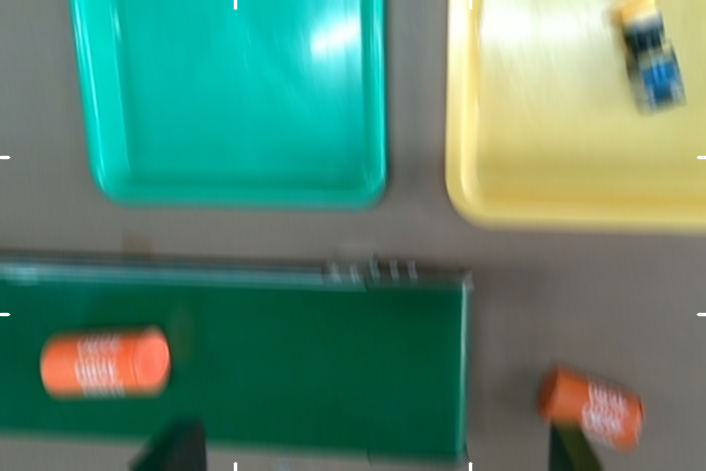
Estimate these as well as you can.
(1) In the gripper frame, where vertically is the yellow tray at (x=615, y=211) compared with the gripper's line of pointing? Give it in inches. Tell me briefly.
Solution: That's 1.4 inches up, gripper frame.
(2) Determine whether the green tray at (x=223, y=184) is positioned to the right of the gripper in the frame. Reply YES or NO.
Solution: NO
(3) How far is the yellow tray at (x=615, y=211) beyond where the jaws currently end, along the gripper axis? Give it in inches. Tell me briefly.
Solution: 12.0 inches in the pointing direction.
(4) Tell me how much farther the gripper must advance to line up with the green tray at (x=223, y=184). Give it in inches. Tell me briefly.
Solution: Around 13.7 inches to go.
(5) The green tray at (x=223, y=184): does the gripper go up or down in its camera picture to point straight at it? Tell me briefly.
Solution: Move the hand up.
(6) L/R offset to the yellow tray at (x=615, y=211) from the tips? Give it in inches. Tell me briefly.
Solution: I'd say 6.6 inches right.
